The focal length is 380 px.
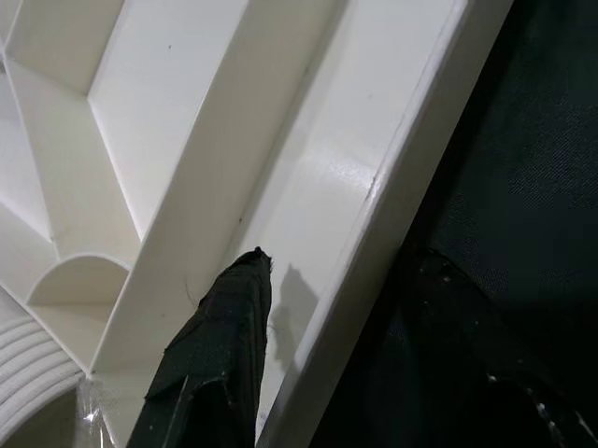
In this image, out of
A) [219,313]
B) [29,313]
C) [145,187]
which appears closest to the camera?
[219,313]

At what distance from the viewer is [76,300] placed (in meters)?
0.132

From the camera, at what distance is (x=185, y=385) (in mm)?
60

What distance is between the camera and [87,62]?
0.711 feet

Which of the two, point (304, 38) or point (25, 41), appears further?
point (25, 41)

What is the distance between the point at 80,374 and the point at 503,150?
0.139 m

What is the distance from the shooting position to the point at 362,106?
13.0 centimetres

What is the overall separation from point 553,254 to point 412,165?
0.148 ft

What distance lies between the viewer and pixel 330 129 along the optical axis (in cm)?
13.4

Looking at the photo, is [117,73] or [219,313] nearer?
[219,313]

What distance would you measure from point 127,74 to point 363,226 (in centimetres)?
18.4

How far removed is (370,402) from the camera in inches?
4.03

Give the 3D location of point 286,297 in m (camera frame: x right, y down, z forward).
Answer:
(-0.004, 0.027, 0.128)

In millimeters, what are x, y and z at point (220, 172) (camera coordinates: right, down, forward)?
(-27, -16, 131)

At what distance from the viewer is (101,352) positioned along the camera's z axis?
11.4 centimetres

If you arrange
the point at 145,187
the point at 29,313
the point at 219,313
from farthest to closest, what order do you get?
the point at 145,187 > the point at 29,313 > the point at 219,313

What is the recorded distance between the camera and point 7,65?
193mm

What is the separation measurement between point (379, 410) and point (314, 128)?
0.094m

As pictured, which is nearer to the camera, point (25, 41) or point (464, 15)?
point (464, 15)

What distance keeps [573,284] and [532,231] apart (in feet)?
0.052

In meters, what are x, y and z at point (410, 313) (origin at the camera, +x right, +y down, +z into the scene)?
(0.026, 0.022, 0.087)

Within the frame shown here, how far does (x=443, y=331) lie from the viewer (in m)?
0.074

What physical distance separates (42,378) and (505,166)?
148 mm
